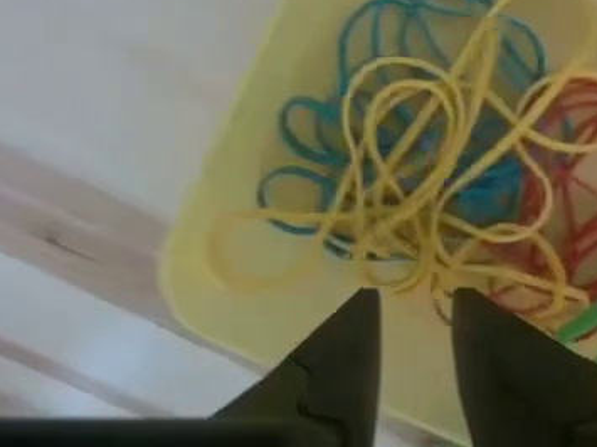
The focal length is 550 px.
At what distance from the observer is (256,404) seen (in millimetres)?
63

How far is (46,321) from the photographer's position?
0.714 ft

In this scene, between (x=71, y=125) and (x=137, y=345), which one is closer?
(x=71, y=125)

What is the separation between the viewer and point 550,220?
177 millimetres

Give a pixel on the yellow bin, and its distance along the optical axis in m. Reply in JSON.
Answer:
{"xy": [328, 10], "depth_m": 0.164}

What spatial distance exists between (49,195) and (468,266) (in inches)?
5.66

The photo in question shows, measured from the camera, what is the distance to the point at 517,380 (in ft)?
0.225

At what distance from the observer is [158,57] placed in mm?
175

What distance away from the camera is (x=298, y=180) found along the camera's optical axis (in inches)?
7.00

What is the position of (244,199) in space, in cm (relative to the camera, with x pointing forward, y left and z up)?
(18.1, 1.7, 0.8)

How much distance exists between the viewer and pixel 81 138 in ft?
0.616

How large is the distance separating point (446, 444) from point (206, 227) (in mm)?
136

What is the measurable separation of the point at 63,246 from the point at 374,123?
119mm

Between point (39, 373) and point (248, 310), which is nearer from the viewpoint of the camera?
point (248, 310)

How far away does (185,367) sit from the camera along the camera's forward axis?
0.221 metres

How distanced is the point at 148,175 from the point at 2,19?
62mm

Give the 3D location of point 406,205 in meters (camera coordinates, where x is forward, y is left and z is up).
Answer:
(0.163, -0.033, 0.005)

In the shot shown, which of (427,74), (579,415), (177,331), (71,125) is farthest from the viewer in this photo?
(177,331)
